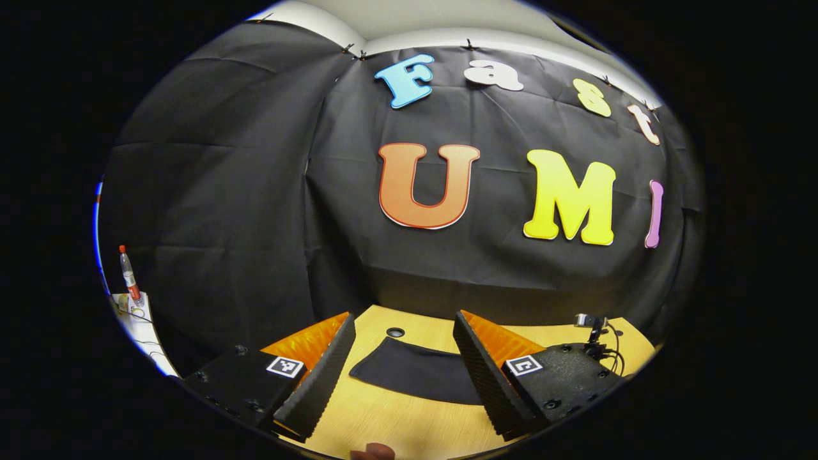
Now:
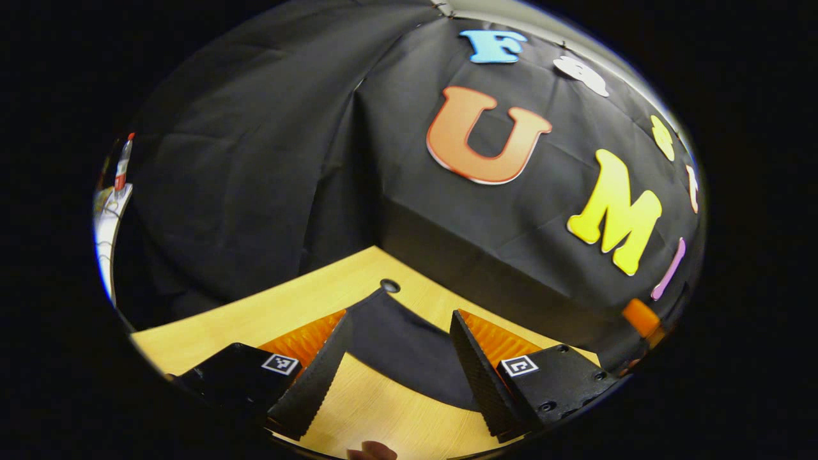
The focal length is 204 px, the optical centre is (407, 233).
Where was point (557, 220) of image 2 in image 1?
[513, 233]
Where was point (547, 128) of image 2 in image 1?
[476, 154]
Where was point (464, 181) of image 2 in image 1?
[423, 231]
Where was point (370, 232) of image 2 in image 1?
[365, 295]
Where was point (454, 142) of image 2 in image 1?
[403, 202]
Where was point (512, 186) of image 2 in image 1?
[463, 220]
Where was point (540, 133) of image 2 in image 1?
[472, 161]
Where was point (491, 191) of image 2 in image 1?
[447, 232]
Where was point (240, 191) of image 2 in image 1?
[246, 289]
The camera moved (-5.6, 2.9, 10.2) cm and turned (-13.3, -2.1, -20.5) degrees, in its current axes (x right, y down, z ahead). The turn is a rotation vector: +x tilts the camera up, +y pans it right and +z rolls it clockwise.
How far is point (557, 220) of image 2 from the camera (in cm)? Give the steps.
In image 1: (513, 233)
Lens distortion: too large to triangulate
Depth ≈ 41.8 cm
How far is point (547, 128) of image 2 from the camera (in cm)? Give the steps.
In image 1: (476, 154)
Lens distortion: too large to triangulate
Depth ≈ 39.5 cm
